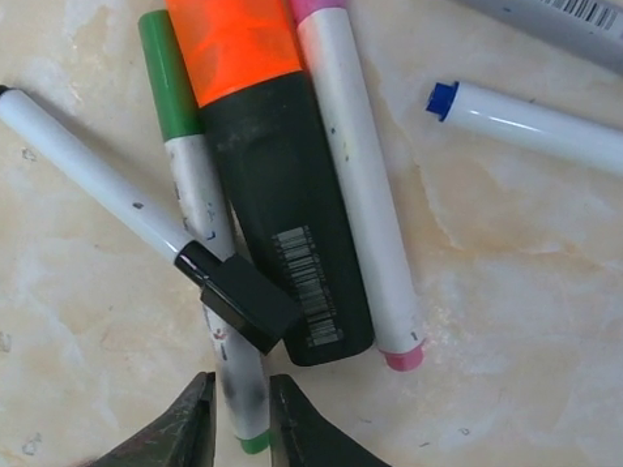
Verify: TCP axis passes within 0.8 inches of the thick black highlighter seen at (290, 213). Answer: No
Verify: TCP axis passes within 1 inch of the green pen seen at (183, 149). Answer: No
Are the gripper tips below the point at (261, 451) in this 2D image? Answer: No
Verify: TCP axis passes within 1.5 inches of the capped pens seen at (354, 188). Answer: No
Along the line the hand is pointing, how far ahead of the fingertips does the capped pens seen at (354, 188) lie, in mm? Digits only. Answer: 25
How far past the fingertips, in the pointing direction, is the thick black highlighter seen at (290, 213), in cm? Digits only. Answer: 2.0
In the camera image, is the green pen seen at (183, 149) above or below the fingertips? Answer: Above
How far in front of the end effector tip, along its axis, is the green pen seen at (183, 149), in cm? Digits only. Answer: 3.6
